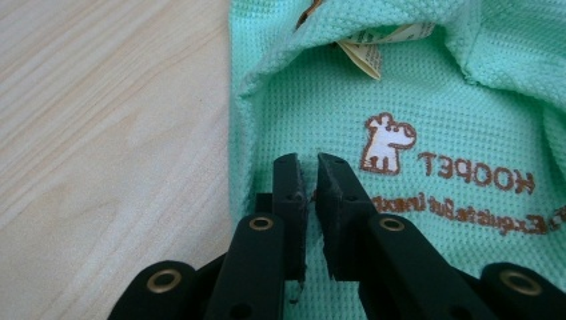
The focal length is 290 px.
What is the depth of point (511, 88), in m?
0.109
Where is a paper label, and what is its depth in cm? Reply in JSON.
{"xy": [363, 51], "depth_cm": 10.4}
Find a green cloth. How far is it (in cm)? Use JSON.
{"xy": [433, 100], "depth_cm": 10.8}
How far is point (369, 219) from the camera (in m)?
0.072
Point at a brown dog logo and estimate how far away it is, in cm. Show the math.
Position in the image: (387, 143)
Edges: (367, 140), (411, 146)
Size in pixels = √((411 − 367)² + (146 − 140)²) = 44 px
Physical size ≈ 1.5 cm
Distance from the camera = focal length × physical size / size in pixels = 290 × 1.5 / 44 = 9.9 cm
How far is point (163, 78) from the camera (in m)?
0.130
